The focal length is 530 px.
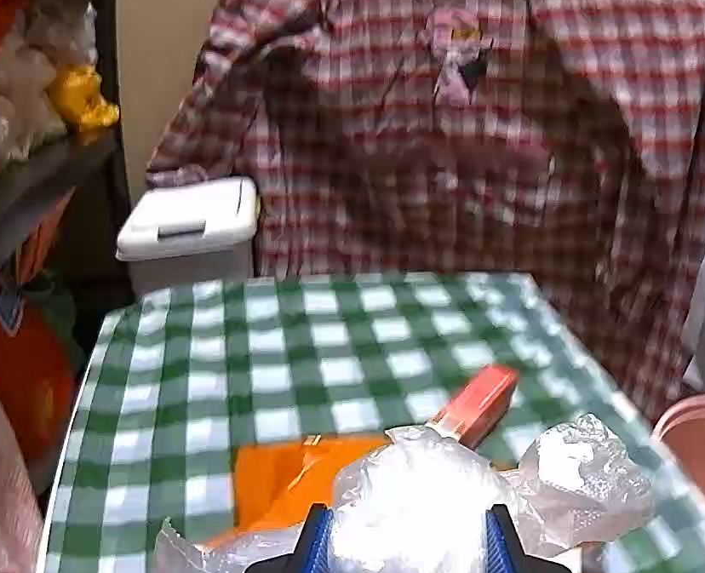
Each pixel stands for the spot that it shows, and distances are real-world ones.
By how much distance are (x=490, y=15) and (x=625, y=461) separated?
28.17 inches

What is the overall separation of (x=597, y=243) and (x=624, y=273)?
7.2cm

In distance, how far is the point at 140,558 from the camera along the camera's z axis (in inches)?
10.58

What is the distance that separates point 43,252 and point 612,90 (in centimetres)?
73.1

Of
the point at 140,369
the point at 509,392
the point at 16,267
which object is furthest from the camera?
the point at 16,267

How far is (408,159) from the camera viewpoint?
2.661 ft

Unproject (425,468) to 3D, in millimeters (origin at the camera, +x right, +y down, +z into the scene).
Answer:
(19, 47, 128)

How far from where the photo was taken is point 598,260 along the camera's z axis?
721 mm

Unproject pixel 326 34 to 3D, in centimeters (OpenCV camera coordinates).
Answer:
(-4.9, -39.9, 75.7)

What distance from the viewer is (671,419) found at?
0.433 m

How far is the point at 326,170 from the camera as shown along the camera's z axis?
2.882 feet

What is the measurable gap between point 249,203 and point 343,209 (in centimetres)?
20.7

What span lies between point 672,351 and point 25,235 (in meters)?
0.818

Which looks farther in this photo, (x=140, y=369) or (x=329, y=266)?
(x=329, y=266)

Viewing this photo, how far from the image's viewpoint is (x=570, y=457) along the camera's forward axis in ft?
0.448

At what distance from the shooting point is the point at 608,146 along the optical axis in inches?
24.78

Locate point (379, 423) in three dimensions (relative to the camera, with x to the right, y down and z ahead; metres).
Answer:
(0.020, 0.102, 0.382)

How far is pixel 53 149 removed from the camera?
2.052 feet

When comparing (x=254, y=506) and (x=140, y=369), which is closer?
(x=254, y=506)

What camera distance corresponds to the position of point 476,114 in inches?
29.40

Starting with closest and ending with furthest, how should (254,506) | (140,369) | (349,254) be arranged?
(254,506) → (140,369) → (349,254)

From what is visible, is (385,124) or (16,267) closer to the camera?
(16,267)

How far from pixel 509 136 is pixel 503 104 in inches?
2.02
